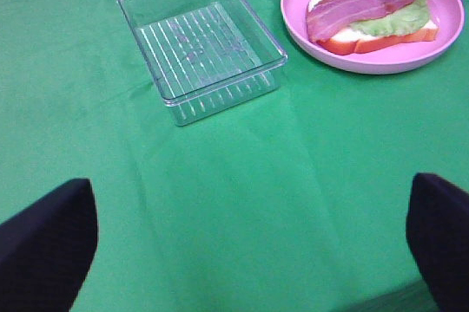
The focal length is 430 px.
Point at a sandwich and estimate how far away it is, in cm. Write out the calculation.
Position in the image: (371, 13)
Opposite edges: (306, 24), (426, 1)
Size in the image = √((426 - 306)² + (24 - 1)²) = 122 px
Real size ≈ 14.8 cm
Depth = focal length × real size / size in the image = 430 × 14.8 / 122 = 52.2 cm
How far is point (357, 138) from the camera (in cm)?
42.3
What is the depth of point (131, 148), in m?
0.426
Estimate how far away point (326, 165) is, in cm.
40.5
